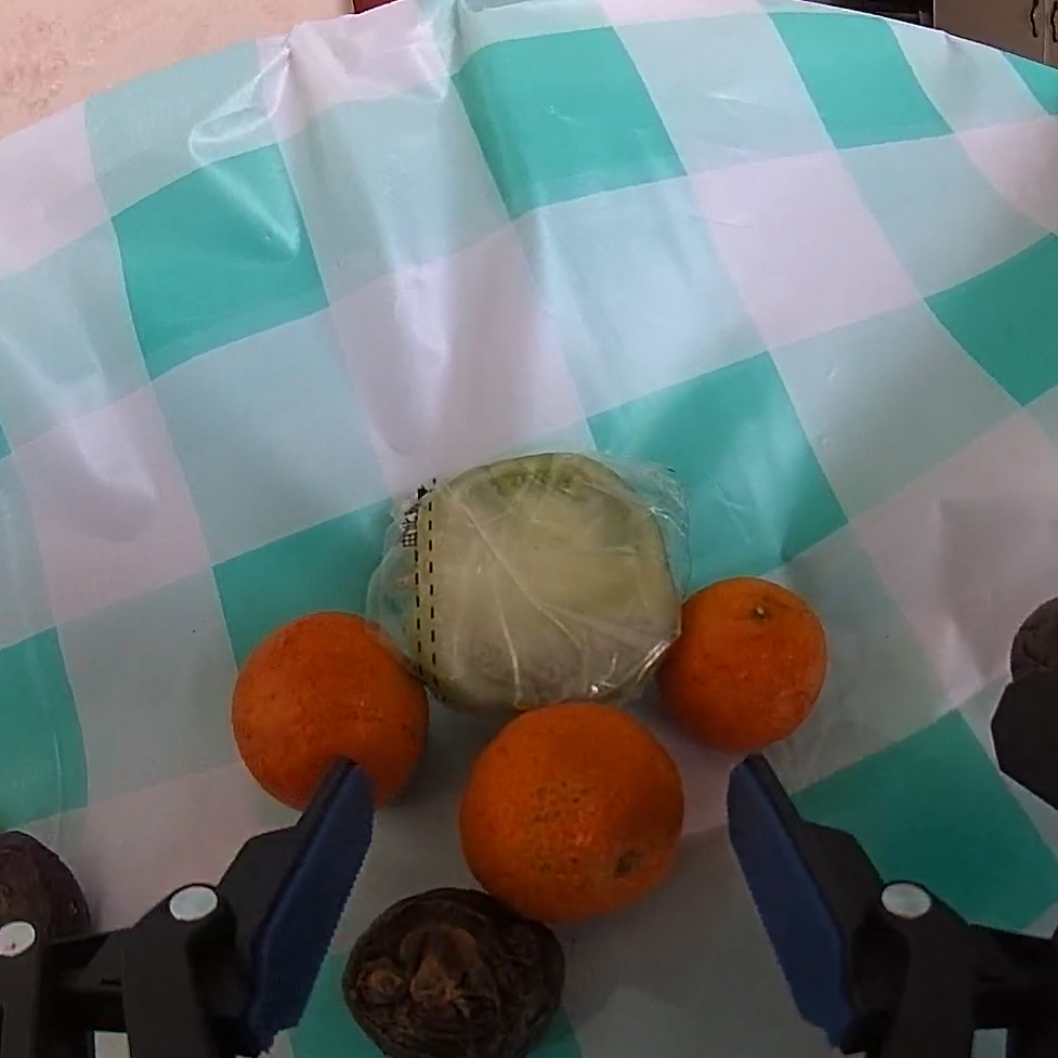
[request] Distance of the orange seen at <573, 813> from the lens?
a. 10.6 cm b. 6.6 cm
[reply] a
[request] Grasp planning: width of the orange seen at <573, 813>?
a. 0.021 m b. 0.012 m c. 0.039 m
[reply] c
